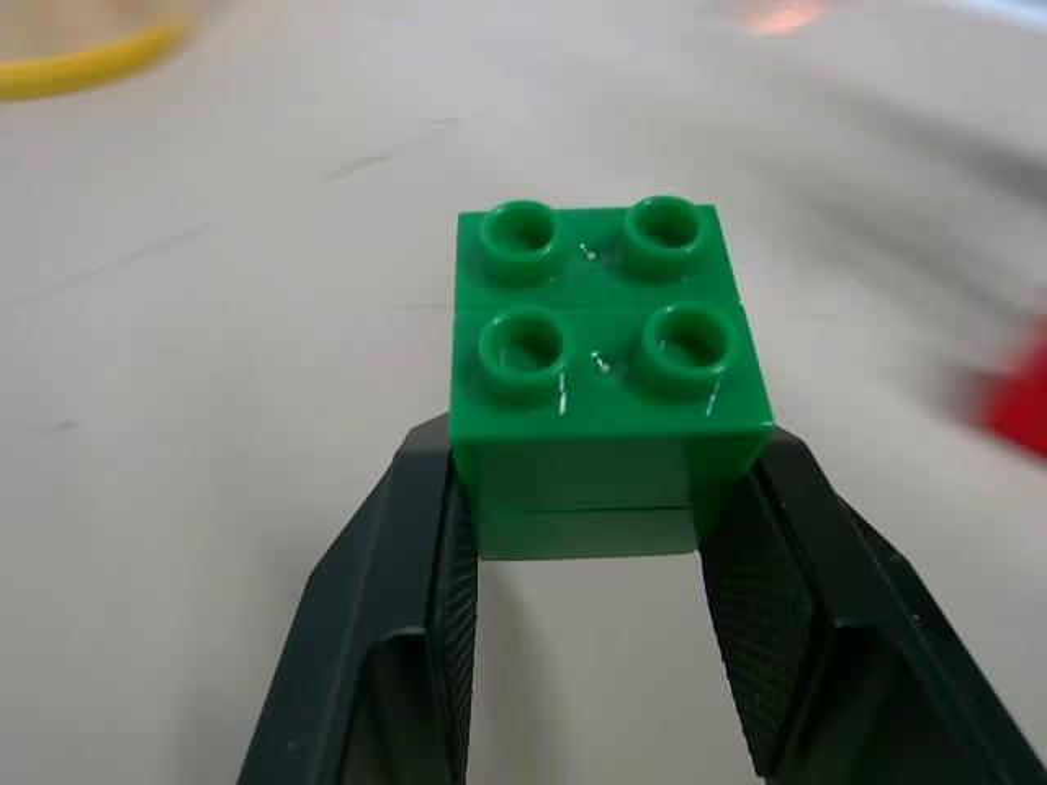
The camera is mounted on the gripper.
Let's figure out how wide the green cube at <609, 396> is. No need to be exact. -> 3 cm, roughly.
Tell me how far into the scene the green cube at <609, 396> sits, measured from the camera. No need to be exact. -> The green cube at <609, 396> sits about 7 cm away.
